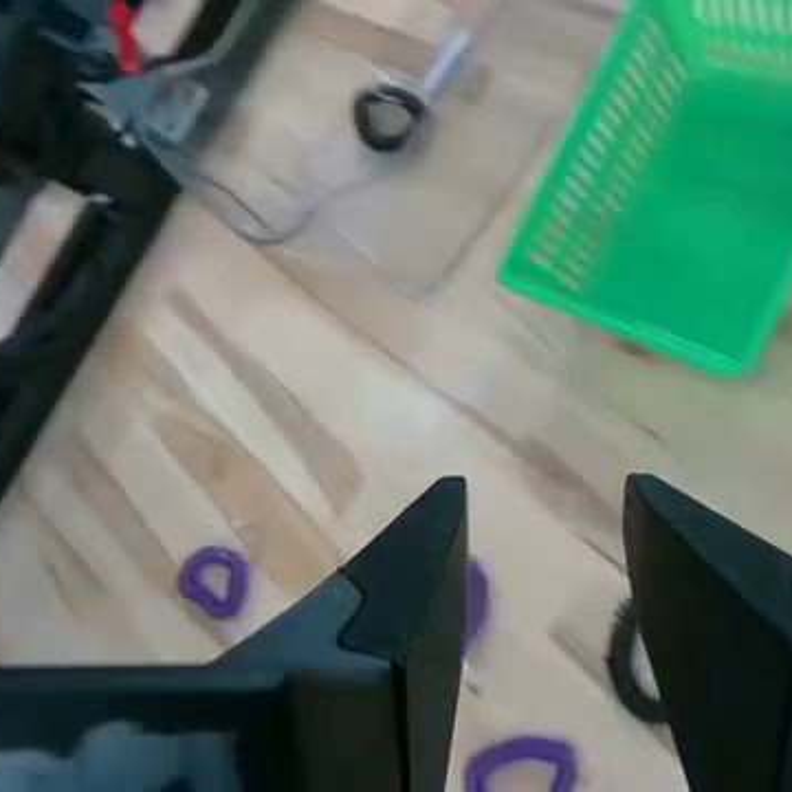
The real width of the black keychain is roughly 4.0 cm.
In the real scene, the green bin @ (716, 179) and the black keychain @ (386, 115) are separated by 21.1 cm, point to point.
Of the black keychain and the green bin, nearest the camera position is the green bin.
